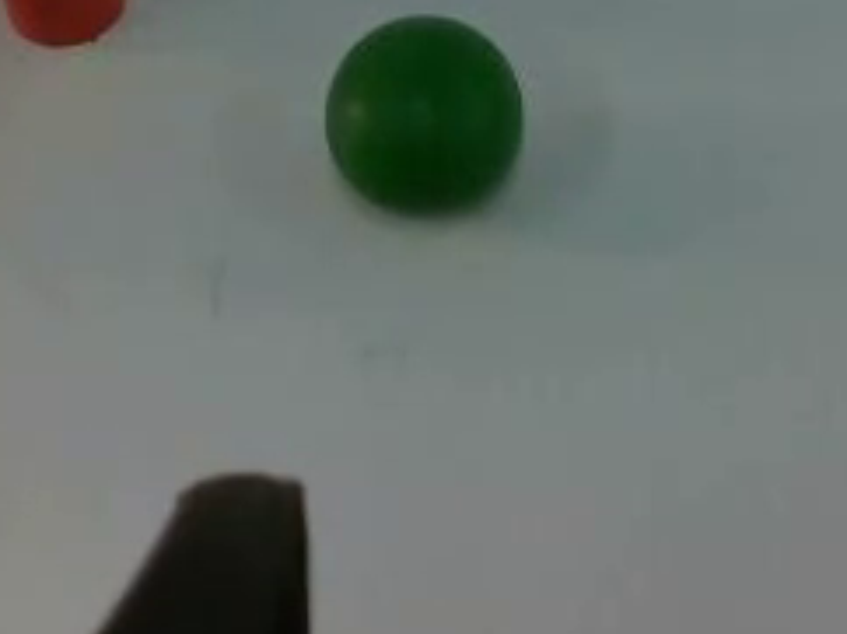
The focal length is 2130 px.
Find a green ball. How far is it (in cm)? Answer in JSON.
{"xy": [425, 103], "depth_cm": 45.3}
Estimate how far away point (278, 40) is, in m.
0.514
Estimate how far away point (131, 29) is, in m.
0.519
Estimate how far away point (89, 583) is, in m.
0.424
